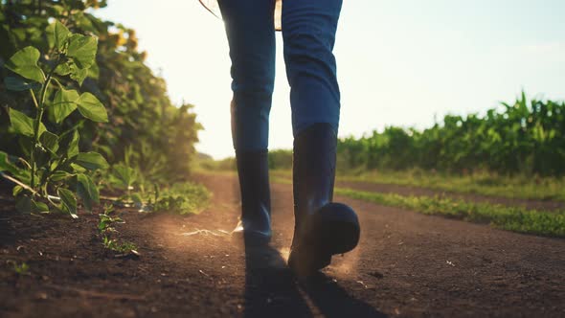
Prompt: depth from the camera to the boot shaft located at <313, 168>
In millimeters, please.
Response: ~1745 mm.

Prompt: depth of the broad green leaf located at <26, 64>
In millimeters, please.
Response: ~1768 mm.

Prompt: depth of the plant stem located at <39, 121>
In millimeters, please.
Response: ~1806 mm.

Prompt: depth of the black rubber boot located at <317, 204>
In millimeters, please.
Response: ~1700 mm.

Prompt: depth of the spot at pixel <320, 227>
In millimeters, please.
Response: ~1568 mm.

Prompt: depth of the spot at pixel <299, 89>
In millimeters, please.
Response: ~1853 mm.

